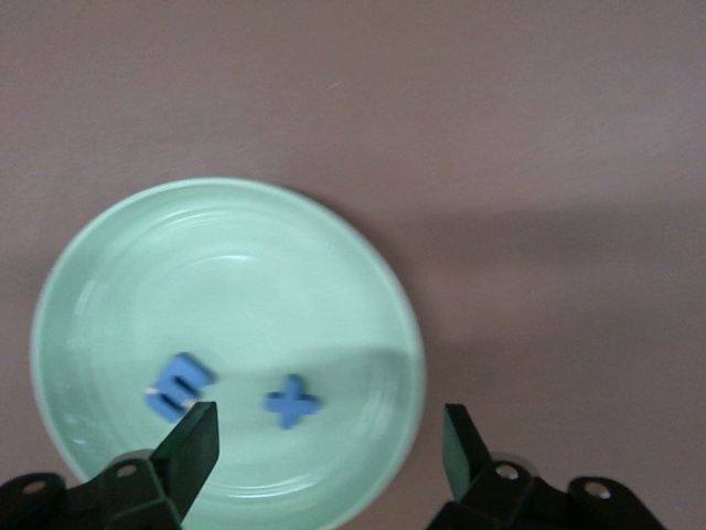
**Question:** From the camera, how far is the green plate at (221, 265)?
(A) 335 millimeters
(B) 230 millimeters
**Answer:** B

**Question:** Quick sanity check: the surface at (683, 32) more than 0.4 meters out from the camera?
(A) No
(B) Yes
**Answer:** A

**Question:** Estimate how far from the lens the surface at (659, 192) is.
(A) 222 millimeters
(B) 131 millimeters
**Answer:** A

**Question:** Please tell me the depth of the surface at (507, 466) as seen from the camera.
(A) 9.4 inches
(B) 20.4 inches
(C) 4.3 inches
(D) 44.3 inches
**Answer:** C

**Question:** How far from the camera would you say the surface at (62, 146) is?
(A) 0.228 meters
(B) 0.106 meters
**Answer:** A

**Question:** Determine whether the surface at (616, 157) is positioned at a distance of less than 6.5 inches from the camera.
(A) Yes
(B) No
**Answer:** B

